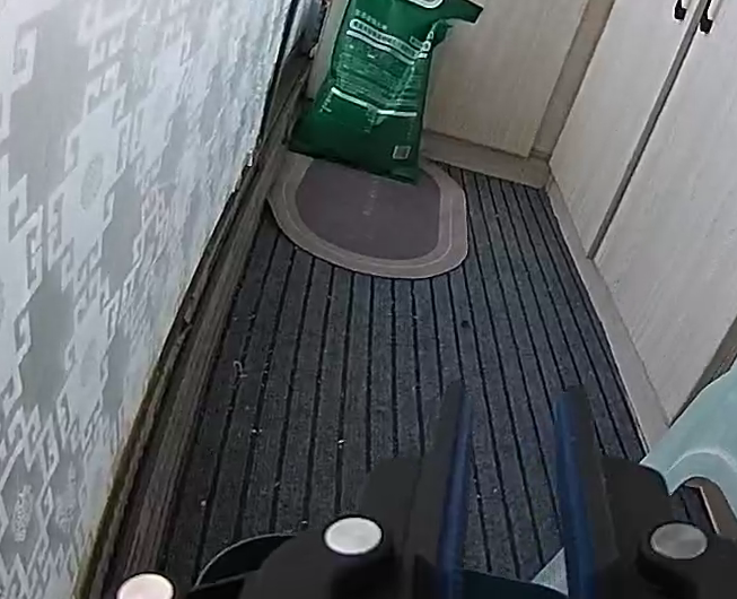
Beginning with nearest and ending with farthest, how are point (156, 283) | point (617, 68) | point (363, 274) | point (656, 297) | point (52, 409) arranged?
point (52, 409)
point (156, 283)
point (656, 297)
point (363, 274)
point (617, 68)

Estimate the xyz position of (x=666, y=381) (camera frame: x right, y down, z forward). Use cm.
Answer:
(38.9, 11.5, 85.6)

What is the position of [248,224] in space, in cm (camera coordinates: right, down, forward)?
(-17.8, -10.7, 101.4)

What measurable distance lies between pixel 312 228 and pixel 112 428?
0.724 m

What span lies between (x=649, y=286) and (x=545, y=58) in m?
0.671

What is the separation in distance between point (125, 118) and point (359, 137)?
1.047 meters

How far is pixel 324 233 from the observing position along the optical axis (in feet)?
3.795

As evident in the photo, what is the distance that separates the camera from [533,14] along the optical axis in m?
1.342

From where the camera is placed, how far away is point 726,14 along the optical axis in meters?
0.854

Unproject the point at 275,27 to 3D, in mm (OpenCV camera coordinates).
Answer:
(-130, -344, 847)

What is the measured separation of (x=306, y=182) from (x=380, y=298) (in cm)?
34.2

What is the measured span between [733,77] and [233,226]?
71.4 centimetres

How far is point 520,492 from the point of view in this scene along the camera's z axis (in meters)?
0.787

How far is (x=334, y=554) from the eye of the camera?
8.2 cm

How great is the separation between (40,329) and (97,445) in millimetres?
177

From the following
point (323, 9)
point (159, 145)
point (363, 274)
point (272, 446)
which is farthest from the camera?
point (323, 9)

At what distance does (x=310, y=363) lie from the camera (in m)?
0.890

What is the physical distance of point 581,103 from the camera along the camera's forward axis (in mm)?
1388

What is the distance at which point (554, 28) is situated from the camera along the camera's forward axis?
1359 millimetres

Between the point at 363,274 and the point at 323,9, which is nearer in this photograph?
the point at 363,274

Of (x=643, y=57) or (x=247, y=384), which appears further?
(x=643, y=57)

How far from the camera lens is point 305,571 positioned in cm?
8.0

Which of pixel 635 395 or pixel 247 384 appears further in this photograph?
pixel 635 395
